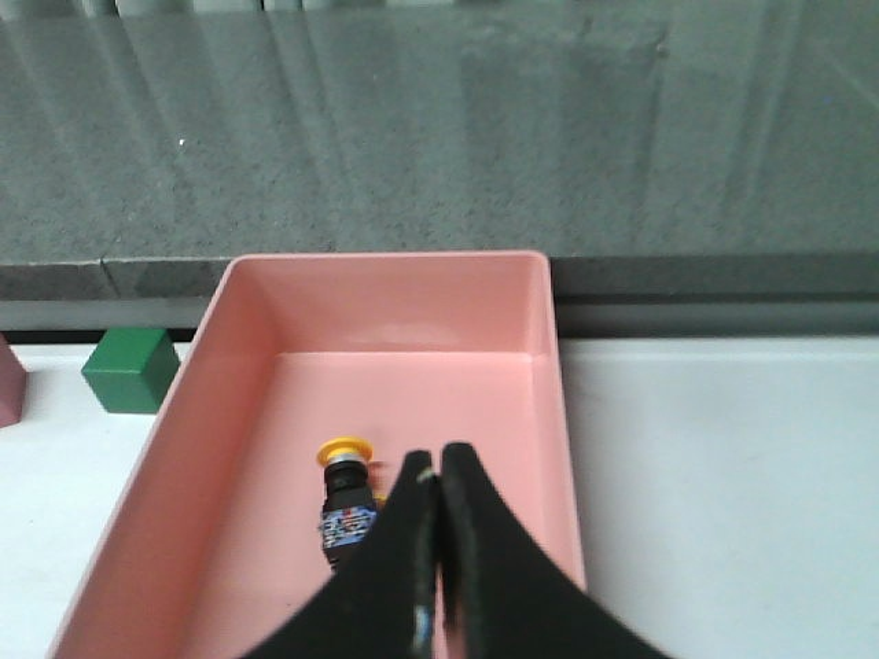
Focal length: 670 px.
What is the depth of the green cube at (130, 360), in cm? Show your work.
Real size ≈ 6.5 cm
Opposite edges: (130, 328), (130, 412)
Apparent size = 412 - 328 = 84 px
Depth = focal length * real size / apparent size = 670 * 6.5 / 84 = 51.8 cm
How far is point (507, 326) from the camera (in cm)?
52.7
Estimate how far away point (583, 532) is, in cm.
43.0
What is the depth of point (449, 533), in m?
0.090
